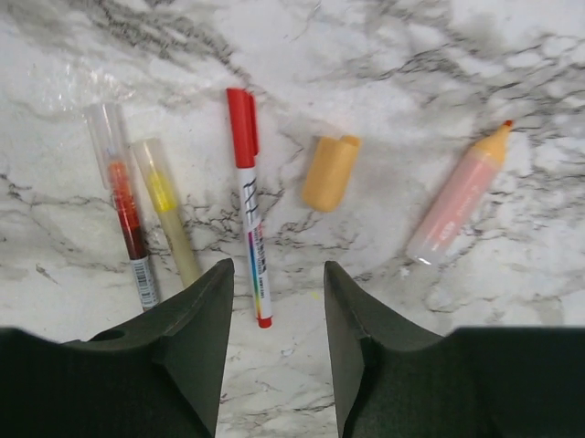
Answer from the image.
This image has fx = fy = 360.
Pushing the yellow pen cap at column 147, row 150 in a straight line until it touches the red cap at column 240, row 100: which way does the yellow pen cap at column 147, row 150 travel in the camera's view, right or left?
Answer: Right.
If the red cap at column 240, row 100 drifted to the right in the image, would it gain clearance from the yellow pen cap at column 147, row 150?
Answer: Yes.
